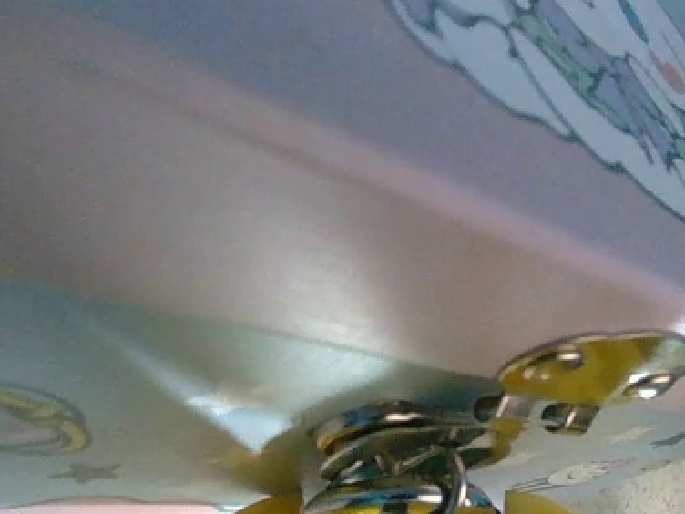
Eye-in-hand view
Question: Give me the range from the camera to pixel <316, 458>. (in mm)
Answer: 84 millimeters or so.

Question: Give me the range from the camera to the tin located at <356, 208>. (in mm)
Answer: 42 millimeters or so.

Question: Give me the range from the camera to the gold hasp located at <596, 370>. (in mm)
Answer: 69 millimeters or so.

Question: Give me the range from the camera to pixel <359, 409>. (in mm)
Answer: 71 millimeters or so.

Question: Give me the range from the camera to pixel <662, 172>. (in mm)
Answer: 71 millimeters or so.

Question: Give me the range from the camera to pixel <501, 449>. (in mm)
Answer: 88 millimeters or so.

